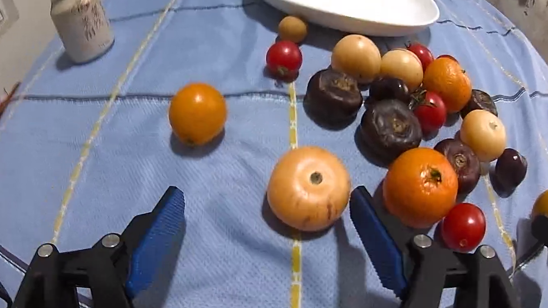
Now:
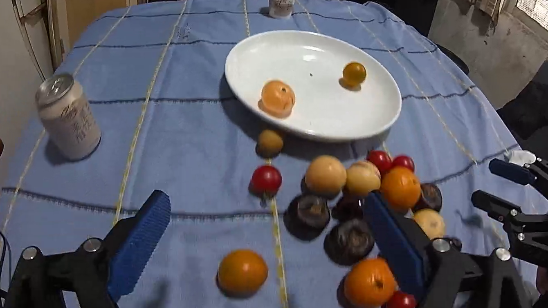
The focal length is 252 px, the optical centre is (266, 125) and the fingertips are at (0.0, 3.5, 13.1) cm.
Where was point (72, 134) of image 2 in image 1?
[81, 30]
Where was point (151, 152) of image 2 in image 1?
[161, 46]
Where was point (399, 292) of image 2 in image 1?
[462, 205]
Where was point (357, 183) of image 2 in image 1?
[394, 66]
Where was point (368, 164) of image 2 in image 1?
[407, 51]
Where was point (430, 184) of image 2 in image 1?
[481, 91]
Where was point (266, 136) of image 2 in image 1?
[288, 22]
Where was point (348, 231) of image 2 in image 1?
[386, 114]
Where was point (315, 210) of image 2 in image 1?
[342, 86]
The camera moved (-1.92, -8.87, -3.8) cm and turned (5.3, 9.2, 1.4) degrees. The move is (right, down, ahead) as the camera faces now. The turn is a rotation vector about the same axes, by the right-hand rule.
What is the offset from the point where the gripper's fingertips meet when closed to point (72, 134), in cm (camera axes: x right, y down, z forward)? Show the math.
Match in image 1: (81, 30)
Lens distortion: too large to triangulate
Estimated depth ≈ 21.4 cm
Right of the camera ≈ -21.1 cm
Down from the camera ≈ 1.0 cm
From the fingertips = (right, down, depth) - fingertips = (-21.1, 1.0, 21.4) - (0.0, 3.5, 13.1) = (-21.1, -2.5, 8.3) cm
If I closed now, would that point be between the fingertips? no
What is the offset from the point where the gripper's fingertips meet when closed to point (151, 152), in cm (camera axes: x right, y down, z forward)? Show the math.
Match in image 1: (161, 46)
Lens distortion: too large to triangulate
Estimated depth ≈ 26.3 cm
Right of the camera ≈ -13.0 cm
Down from the camera ≈ 3.1 cm
From the fingertips = (right, down, depth) - fingertips = (-13.0, 3.1, 26.3) - (0.0, 3.5, 13.1) = (-13.0, -0.4, 13.2) cm
If I closed now, would that point be between the fingertips? no
